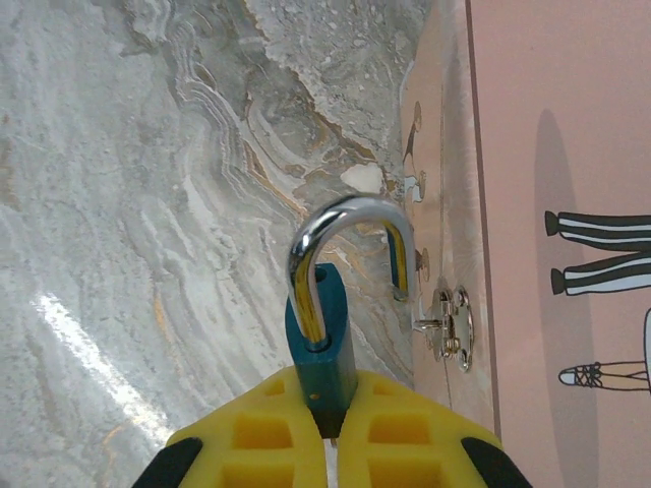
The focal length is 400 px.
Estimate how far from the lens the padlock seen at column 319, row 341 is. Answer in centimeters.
Roughly 6.9 cm.
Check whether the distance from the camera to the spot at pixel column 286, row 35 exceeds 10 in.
No.
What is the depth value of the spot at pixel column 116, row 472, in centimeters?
Roughly 17.0 cm.
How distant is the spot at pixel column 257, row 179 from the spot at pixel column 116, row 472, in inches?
Roughly 5.6 in.
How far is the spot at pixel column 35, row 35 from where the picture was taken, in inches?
Roughly 7.6 in.
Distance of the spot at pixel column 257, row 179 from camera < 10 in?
Yes.
